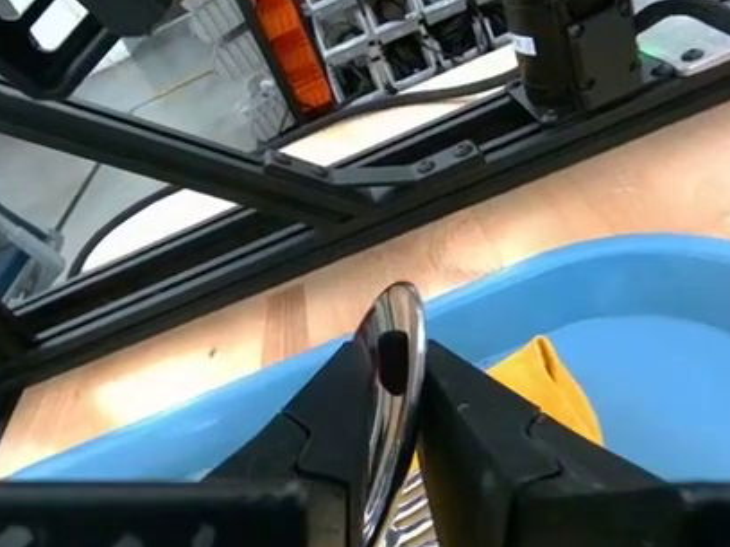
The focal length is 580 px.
Need depth of point [433, 51] from the camera. 180.1 centimeters
Depth comparison between point [76, 183] and point [625, 418]: which is farther? Point [76, 183]
What is the distance between the camera and point [630, 330]? 20.5 centimeters
For point [203, 20] and point [221, 287], whose distance to the camera is larger? Point [203, 20]
So how far away from us is point [440, 130] in this picture? 33.6 centimeters
